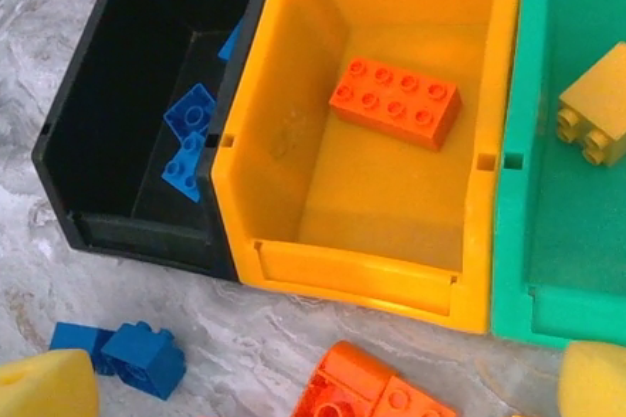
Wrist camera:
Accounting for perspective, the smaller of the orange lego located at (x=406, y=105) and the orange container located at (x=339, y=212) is the orange lego.
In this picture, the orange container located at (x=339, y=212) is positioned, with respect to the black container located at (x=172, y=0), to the right.
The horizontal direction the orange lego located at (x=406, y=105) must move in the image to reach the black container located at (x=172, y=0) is left.
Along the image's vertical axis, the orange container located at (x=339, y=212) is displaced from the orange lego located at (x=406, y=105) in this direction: down.
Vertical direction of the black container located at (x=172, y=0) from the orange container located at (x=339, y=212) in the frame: up
